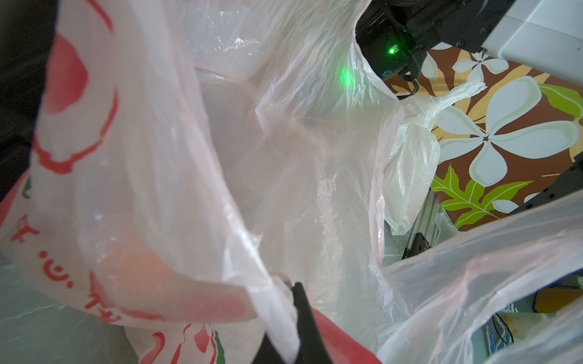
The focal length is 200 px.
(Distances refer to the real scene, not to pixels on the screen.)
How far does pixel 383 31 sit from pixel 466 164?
0.557 meters

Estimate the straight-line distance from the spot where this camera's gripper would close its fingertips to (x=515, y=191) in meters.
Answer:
0.739

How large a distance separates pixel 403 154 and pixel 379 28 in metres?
0.253

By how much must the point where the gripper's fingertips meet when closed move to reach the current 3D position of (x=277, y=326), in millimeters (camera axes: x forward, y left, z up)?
(-28, 4, 5)

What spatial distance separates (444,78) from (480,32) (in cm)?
42.6

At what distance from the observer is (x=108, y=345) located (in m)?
0.195

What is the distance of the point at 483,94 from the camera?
0.487 meters

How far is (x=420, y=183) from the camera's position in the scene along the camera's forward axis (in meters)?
0.410

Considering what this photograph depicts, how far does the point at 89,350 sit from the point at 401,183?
488 mm

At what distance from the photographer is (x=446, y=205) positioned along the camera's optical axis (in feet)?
2.183

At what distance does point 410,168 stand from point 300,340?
41.8cm

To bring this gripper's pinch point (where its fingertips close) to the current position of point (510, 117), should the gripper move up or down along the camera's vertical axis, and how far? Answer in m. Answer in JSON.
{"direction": "up", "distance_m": 0.188}

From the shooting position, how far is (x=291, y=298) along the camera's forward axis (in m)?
0.081

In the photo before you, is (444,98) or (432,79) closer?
(444,98)

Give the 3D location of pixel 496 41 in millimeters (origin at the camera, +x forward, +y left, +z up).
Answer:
(178, -180, 114)

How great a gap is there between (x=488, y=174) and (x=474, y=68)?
26.9 centimetres

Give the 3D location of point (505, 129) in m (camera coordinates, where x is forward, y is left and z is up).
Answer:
(0.490, -0.518, 0.115)

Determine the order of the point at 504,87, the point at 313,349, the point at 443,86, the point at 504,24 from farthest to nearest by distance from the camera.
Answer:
the point at 443,86 → the point at 504,87 → the point at 504,24 → the point at 313,349

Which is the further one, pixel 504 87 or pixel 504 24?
pixel 504 87

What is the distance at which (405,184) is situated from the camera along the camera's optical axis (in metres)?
0.412

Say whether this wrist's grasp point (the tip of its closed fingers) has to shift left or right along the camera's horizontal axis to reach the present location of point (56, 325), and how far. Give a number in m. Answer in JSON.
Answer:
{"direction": "left", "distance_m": 0.209}

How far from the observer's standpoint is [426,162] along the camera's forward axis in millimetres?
394

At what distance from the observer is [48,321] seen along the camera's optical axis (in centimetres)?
18.0

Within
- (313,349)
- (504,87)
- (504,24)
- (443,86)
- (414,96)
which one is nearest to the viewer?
(313,349)

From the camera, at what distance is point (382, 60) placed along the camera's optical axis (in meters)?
0.214

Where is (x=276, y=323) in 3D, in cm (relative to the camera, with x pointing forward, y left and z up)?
(6.8, 0.4, -4.5)
